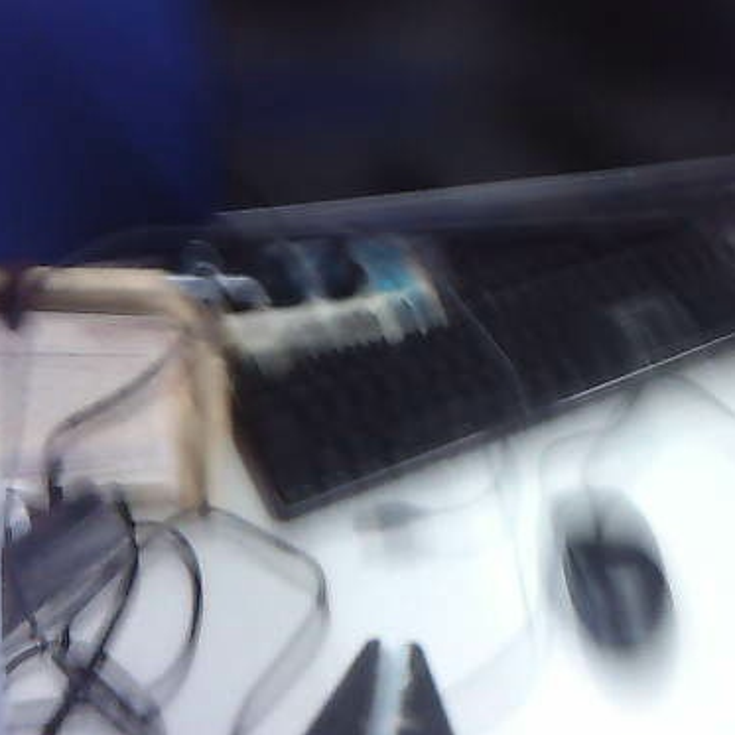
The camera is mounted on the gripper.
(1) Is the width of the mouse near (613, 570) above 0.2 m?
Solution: No.
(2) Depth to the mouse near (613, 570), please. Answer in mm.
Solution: Looks like 544 mm.
